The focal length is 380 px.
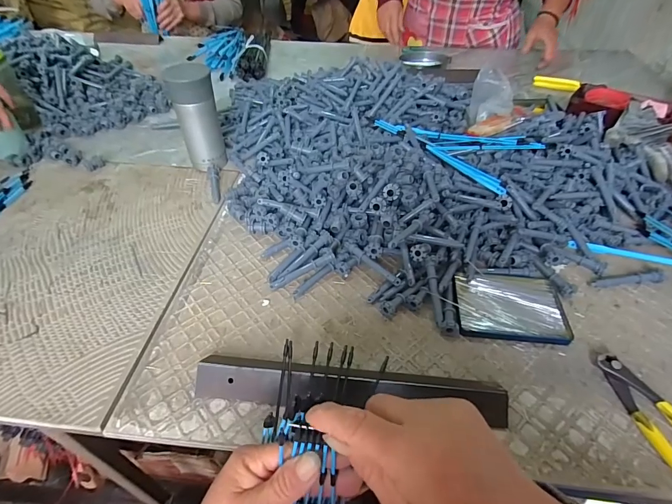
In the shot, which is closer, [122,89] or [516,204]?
[516,204]

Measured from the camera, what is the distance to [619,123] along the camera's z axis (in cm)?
68.5

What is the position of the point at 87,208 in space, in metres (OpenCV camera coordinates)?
(-0.409, -0.071, 0.618)

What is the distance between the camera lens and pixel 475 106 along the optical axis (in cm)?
72.4

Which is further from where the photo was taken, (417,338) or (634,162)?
(634,162)

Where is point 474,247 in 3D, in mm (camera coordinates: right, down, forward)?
(194, -7, 527)

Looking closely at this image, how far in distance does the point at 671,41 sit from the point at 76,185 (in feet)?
4.62

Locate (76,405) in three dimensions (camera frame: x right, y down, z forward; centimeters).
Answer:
(-26.7, 15.8, 38.8)

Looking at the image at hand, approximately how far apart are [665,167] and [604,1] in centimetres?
102.2

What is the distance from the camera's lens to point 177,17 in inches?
49.42

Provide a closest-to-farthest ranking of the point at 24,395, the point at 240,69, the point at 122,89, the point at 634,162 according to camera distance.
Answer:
the point at 24,395 < the point at 634,162 < the point at 122,89 < the point at 240,69

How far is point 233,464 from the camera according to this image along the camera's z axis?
268mm

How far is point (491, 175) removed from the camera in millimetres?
594

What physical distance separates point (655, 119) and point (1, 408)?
40.88 inches

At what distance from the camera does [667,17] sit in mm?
1005

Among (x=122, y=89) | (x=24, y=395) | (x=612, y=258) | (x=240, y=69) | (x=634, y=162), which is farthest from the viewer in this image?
(x=240, y=69)

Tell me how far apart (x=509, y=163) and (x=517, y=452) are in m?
0.43

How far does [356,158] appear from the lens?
584 millimetres

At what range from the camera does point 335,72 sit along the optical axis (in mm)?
840

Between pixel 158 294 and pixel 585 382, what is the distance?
51.5cm

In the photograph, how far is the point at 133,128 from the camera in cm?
81.6

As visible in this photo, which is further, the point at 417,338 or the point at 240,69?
the point at 240,69

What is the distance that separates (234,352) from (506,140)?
1.745ft
